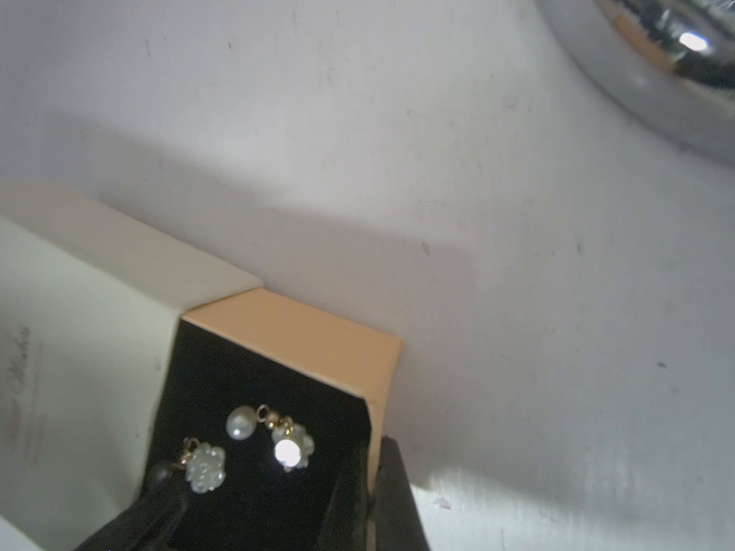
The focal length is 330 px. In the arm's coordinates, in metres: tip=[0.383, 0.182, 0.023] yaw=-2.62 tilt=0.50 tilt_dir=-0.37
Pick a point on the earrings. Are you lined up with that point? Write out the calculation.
Earrings: at (288, 450)
Where the gripper would land: (366, 429)
Gap right in the picture: about -0.017 m
Gap up in the picture: about 0.002 m
Picture right, in the arm's axes = (cos(yaw), sin(yaw)) = (cos(-2.62), sin(-2.62)) = (-0.867, -0.498)
Picture up, in the arm's axes = (-sin(yaw), cos(yaw)) = (0.498, -0.867)
Move = gap right * picture right + gap up * picture up = -0.017 * (-0.867, -0.498) + 0.002 * (0.498, -0.867) = (0.016, 0.007) m
Target = tip + move = (0.383, 0.182) + (0.016, 0.007) = (0.399, 0.189) m
Length of the move = sqrt(0.016^2 + 0.007^2) = 0.017 m
Lined up (within 0.02 m)? 0.017 < 0.02, so yes
